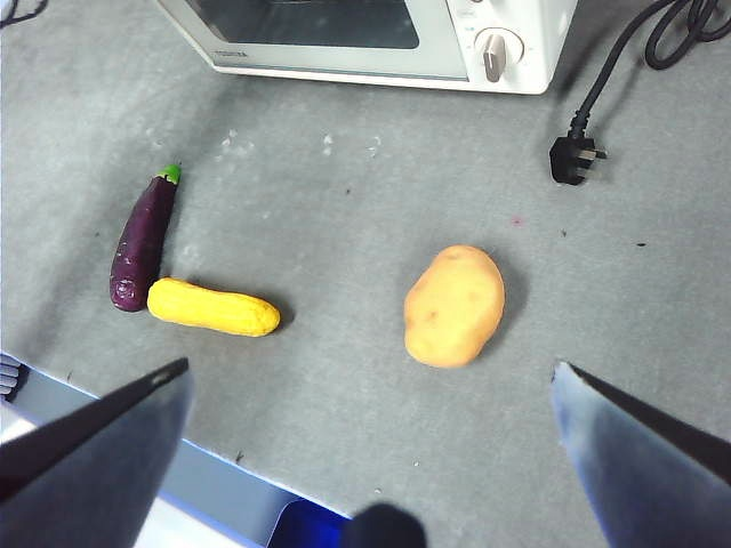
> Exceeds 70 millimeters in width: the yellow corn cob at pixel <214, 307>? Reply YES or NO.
NO.
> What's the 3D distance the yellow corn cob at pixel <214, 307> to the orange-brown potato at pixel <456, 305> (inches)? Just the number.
8.4
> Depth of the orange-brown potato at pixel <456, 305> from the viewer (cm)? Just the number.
34.7
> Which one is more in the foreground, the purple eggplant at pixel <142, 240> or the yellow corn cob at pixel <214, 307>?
yellow corn cob
